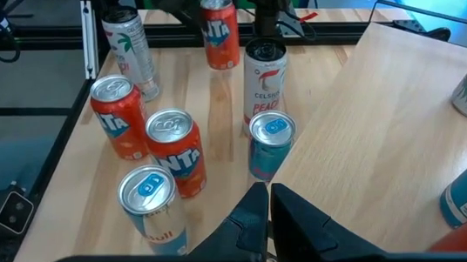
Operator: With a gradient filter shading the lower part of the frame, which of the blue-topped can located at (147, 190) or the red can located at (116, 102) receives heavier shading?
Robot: The blue-topped can.
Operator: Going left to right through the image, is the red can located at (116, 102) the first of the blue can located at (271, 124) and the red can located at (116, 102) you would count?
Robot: Yes.
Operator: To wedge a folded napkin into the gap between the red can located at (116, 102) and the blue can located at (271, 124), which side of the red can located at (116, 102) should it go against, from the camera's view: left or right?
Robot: Right.
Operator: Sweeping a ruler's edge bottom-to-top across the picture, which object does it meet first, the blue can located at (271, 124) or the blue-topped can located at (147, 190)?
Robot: The blue-topped can.
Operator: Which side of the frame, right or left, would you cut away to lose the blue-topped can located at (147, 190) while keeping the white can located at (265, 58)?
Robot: Left.
